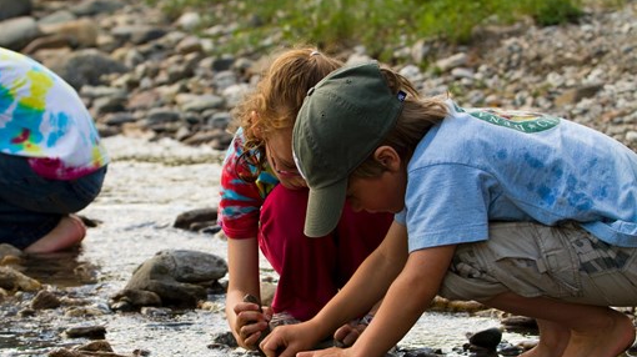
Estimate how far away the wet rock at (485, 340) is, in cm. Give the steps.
Edges: (468, 338), (502, 338)
Actual size ≈ 10.8 cm
Size in pixels = 502 - 468 = 34 px
Focal length ≈ 1280 px
Distance from the camera = focal length × actual size / size in pixels = 1280 × 10.8 / 34 = 406.6 cm
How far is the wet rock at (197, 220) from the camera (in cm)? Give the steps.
Edges: (172, 224), (217, 215)
Actual size ≈ 22.7 cm
Size in pixels = √((217 - 172)² + (224 - 215)²) = 46 px
Distance from the camera = focal length × actual size / size in pixels = 1280 × 22.7 / 46 = 631.7 cm
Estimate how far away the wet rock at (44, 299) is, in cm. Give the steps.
Edges: (30, 304), (61, 301)
Actual size ≈ 11.7 cm
Size in pixels = √((61 - 30)² + (304 - 301)²) = 31 px
Distance from the camera = focal length × actual size / size in pixels = 1280 × 11.7 / 31 = 483.1 cm
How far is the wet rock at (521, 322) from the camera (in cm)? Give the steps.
Edges: (501, 321), (537, 324)
Actual size ≈ 12.3 cm
Size in pixels = √((537 - 501)² + (324 - 321)²) = 36 px
Distance from the camera = focal length × actual size / size in pixels = 1280 × 12.3 / 36 = 437.3 cm
